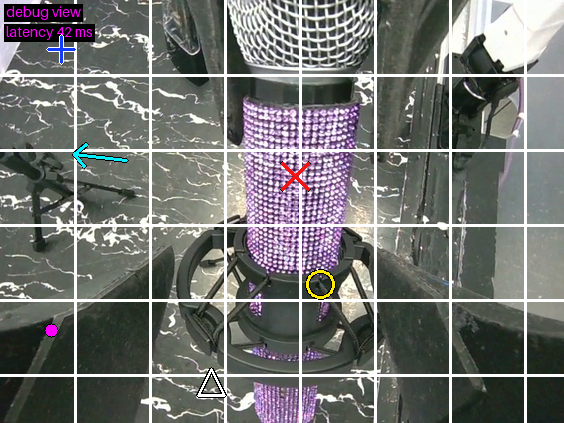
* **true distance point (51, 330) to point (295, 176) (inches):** 3
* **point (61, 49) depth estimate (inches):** 24
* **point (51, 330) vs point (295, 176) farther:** point (295, 176)
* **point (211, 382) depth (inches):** 19
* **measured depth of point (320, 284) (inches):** 5
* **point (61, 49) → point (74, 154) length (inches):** 8
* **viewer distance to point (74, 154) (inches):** 22
